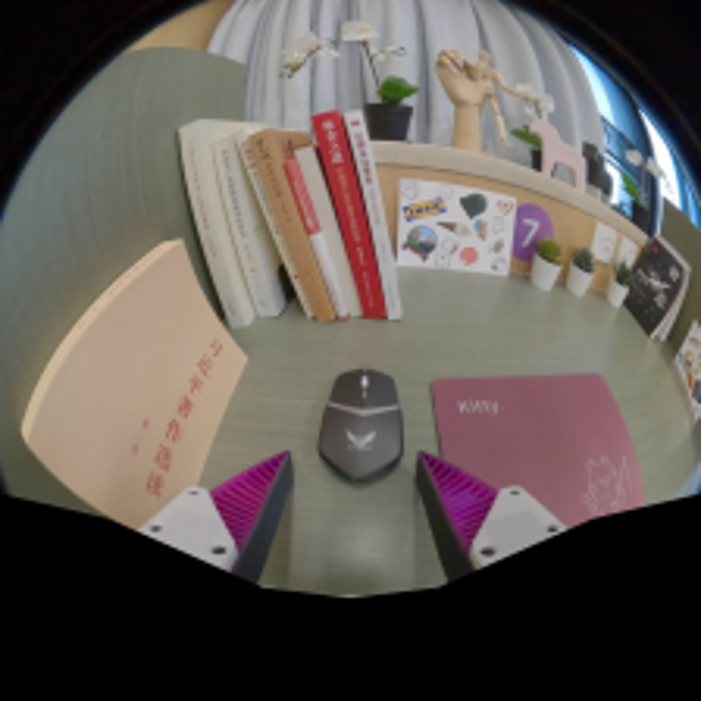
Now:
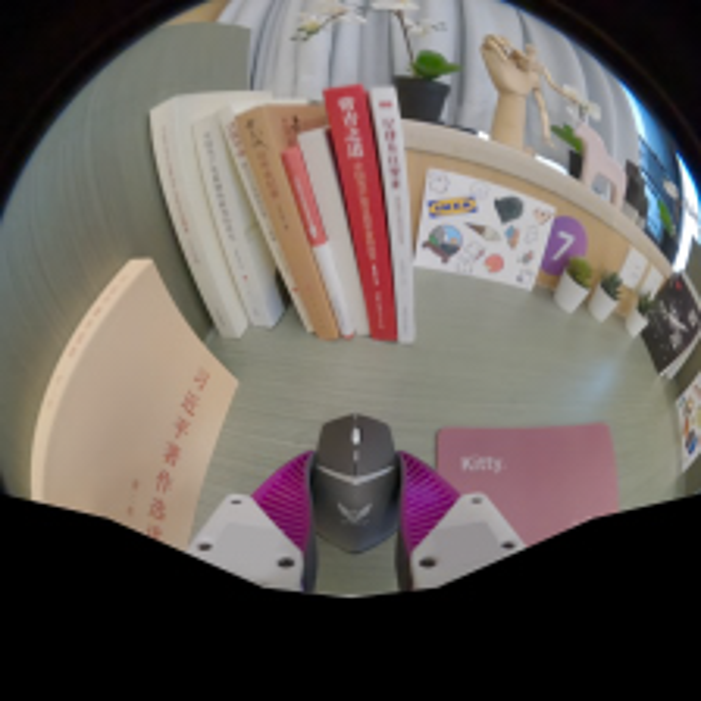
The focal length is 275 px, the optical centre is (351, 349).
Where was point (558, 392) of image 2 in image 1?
[543, 350]
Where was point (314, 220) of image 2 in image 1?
[309, 214]
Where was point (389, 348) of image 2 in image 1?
[380, 325]
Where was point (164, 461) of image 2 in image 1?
[176, 411]
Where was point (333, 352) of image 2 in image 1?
[331, 331]
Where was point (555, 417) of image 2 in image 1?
[544, 369]
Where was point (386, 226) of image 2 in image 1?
[365, 214]
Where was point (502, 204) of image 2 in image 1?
[467, 202]
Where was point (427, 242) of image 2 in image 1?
[406, 243]
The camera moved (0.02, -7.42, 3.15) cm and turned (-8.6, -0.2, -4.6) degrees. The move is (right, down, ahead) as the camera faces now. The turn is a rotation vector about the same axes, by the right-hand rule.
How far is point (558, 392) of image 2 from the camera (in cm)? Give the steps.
Same point in image 1: (543, 350)
Lens distortion: too large to triangulate
Depth ≈ 25.5 cm
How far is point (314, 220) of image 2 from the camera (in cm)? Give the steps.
Same point in image 1: (309, 214)
Lens distortion: too large to triangulate
Depth ≈ 19.5 cm
